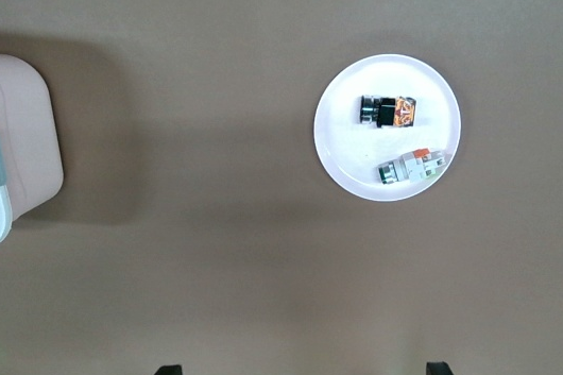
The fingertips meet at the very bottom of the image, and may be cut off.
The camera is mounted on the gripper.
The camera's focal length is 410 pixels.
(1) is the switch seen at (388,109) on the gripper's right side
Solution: Yes
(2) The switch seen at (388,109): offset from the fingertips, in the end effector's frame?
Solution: 8.3 cm right / 15.5 cm up / 35.6 cm forward
